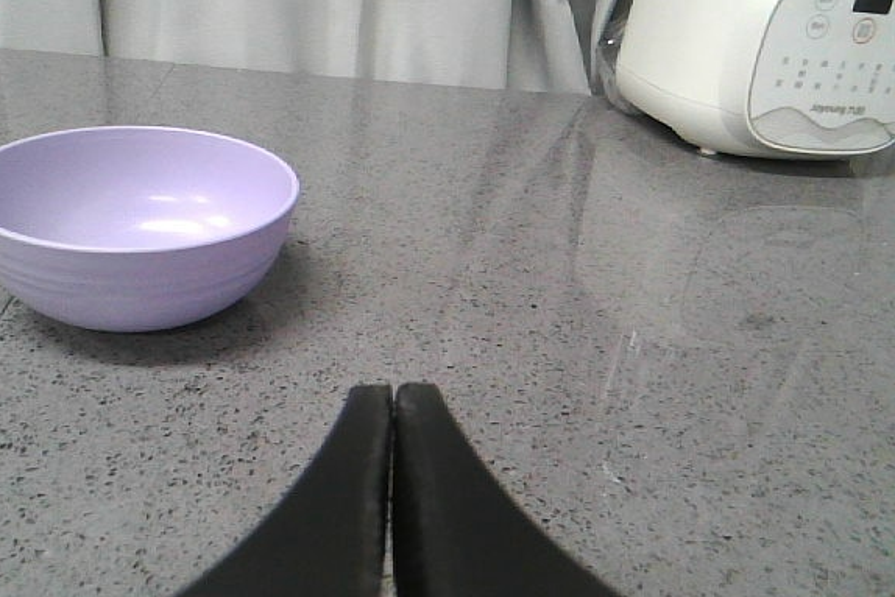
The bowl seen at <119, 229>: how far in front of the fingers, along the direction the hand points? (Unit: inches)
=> 10 inches
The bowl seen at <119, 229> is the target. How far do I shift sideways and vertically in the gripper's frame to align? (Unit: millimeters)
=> Left 130 millimeters; down 54 millimeters
